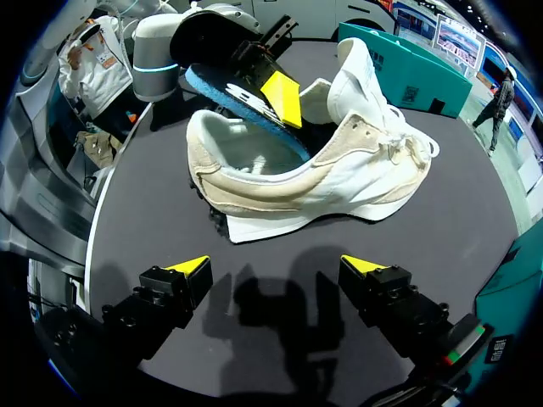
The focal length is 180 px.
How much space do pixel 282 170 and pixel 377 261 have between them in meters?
0.137

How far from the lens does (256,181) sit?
0.378 feet

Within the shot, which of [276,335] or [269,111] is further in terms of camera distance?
[276,335]

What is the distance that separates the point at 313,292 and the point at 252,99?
0.168 m

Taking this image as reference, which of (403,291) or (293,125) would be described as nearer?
(403,291)

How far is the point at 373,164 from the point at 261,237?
0.401 feet

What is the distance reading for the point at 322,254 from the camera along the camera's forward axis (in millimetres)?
168

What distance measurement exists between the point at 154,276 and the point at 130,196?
0.256 meters

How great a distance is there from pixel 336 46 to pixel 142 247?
3.068ft

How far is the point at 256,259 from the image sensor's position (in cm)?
17.3

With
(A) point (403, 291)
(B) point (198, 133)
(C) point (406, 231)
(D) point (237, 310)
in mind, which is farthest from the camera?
(C) point (406, 231)

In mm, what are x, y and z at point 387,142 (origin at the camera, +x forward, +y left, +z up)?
(112, -84, 39)

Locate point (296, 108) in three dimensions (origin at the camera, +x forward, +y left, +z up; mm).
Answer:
(115, -15, 60)

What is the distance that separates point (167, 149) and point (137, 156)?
89 mm

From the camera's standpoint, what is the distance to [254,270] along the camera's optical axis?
166 millimetres

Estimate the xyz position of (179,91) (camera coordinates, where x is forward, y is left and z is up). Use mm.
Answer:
(406, 279, 300)

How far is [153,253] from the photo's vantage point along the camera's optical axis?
0.181 m

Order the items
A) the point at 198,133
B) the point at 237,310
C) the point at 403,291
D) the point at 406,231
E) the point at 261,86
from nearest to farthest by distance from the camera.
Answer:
the point at 403,291
the point at 198,133
the point at 261,86
the point at 237,310
the point at 406,231

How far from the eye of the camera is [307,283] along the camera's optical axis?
156mm

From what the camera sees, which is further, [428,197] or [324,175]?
[428,197]

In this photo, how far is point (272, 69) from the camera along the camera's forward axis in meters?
0.112

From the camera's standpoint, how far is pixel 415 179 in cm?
14.6

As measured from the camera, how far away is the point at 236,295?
0.154m
